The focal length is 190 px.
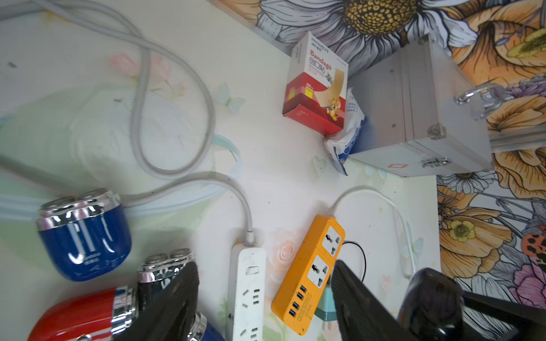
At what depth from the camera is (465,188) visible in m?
0.60

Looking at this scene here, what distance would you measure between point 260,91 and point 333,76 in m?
0.14

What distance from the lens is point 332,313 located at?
0.31 meters

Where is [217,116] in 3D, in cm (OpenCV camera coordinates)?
(-7.1, -6.4, 27.2)

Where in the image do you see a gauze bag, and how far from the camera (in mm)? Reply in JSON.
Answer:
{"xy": [345, 138], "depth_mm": 333}

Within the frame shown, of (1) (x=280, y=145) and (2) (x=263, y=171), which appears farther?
(1) (x=280, y=145)

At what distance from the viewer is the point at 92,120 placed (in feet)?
0.66

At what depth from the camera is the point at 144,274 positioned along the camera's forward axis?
0.18m

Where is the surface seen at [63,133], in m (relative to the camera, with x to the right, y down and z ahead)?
(-0.202, -0.029, 0.189)

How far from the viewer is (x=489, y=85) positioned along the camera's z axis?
291mm

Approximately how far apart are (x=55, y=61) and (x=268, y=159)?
25.9 cm

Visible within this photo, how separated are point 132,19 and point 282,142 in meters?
0.25

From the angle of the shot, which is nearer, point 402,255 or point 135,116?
point 135,116

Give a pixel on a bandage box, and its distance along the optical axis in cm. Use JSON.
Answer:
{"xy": [316, 85], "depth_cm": 31.9}

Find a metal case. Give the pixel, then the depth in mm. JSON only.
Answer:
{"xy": [414, 103], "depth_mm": 293}

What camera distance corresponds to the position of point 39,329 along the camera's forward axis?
0.487 feet

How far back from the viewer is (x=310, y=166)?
350 mm

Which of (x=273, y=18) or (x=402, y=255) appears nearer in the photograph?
(x=273, y=18)

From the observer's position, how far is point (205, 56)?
275 mm

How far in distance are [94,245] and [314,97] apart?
0.32 metres
